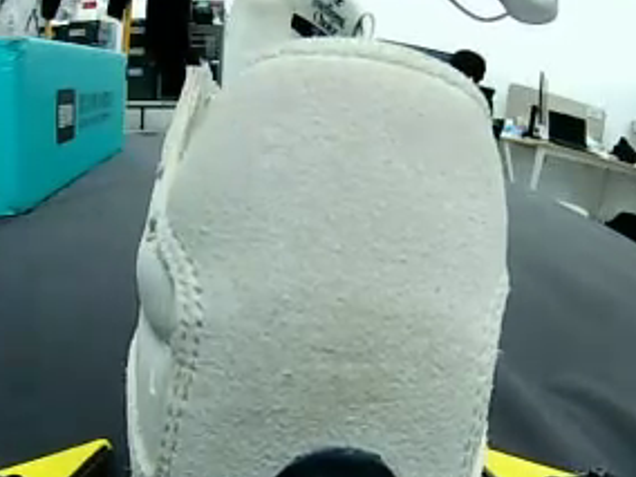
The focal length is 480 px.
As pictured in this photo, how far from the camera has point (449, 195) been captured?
0.07 m

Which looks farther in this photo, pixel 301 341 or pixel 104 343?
pixel 104 343

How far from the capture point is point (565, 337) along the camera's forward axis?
0.25m

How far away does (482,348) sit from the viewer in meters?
0.07

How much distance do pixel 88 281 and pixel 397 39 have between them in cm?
328.1

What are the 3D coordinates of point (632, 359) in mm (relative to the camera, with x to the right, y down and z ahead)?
(186, 66, 226)

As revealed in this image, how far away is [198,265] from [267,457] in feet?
0.09

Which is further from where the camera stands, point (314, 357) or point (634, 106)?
point (634, 106)

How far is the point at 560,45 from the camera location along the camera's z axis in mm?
3229

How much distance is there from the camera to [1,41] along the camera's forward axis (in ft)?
0.97

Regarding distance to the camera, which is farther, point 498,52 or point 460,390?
point 498,52

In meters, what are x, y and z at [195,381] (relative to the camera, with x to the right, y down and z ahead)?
(-0.016, 0.019, 0.060)

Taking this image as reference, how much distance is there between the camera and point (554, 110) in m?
3.19

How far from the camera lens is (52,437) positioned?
133mm

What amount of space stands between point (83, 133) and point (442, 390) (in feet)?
1.79

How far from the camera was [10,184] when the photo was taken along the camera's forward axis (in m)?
0.34

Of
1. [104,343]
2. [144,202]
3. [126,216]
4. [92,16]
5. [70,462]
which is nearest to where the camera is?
[70,462]

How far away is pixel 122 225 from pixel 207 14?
8.460 ft

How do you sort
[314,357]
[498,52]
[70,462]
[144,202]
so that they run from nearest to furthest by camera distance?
[314,357] < [70,462] < [144,202] < [498,52]

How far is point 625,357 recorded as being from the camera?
0.749ft

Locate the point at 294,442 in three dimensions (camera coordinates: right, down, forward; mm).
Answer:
(-3, 27, 59)

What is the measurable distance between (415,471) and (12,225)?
37.9 cm

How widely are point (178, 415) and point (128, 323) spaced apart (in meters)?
0.17
